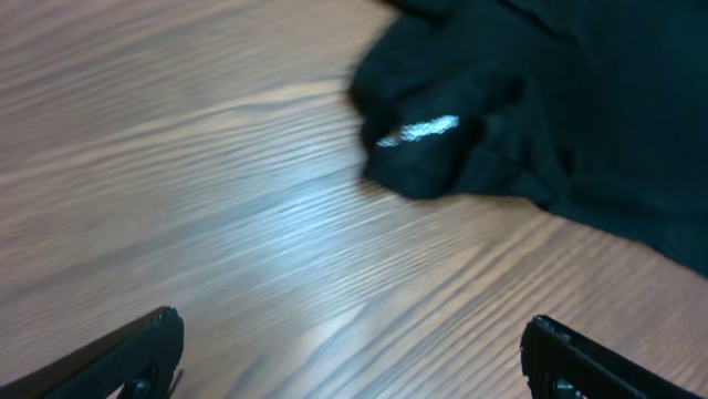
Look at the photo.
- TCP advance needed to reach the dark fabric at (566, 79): 0.267 m.
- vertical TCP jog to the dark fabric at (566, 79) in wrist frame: 0.029 m up.
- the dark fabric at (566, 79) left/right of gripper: Right.
